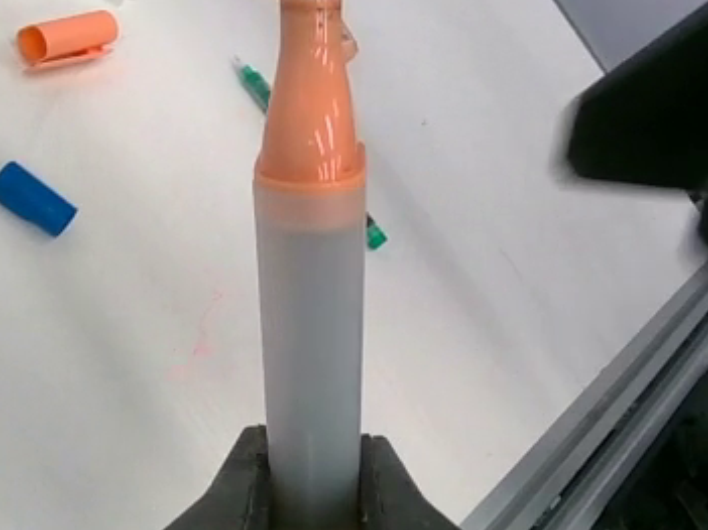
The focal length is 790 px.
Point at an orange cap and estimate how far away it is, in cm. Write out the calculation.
Location: (65, 41)
Edges: (21, 51), (117, 30)
Size in pixels = √((117 - 21)² + (51 - 30)²) = 98 px
True size ≈ 4.3 cm
Distance from the camera = focal length × true size / size in pixels = 790 × 4.3 / 98 = 34.7 cm
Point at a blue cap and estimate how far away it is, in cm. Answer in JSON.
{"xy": [17, 188], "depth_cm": 30.3}
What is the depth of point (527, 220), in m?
0.500
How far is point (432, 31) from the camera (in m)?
0.521
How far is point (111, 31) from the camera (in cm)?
35.1
